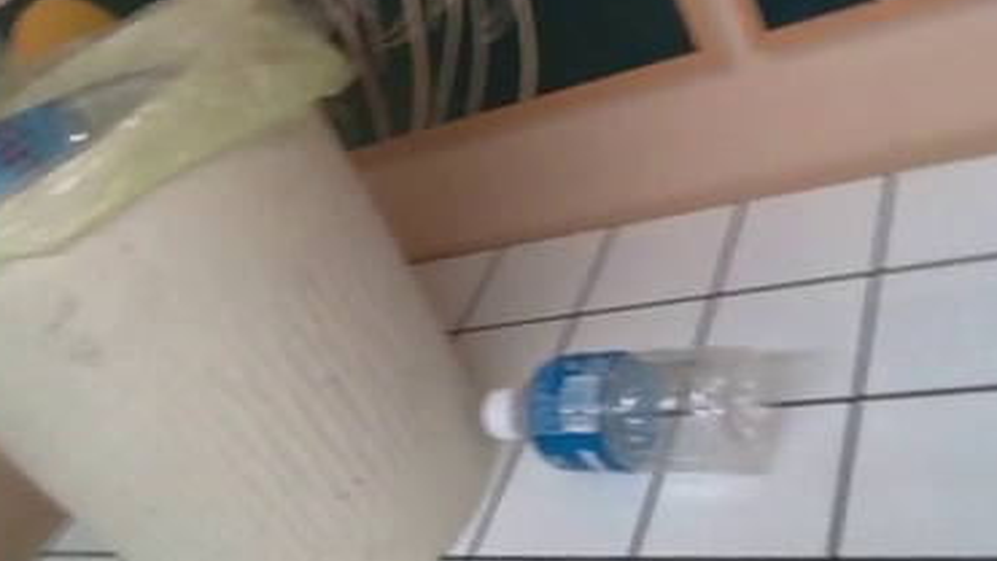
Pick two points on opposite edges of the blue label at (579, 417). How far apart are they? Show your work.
Physical size ≈ 5.9 cm
Edge pixels: (579, 354), (579, 467)
Size in the image = 467 − 354 = 113 px
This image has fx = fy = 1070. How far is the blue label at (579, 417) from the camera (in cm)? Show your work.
Distance from the camera = focal length × physical size / size in the image = 1070 × 5.9 / 113 = 55.9 cm
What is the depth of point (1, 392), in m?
0.473
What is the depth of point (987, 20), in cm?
60.6
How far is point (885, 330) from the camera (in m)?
0.569
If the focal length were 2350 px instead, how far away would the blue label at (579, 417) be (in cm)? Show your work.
Distance from the camera = focal length × physical size / size in the image = 2350 × 5.9 / 113 = 122.7 cm
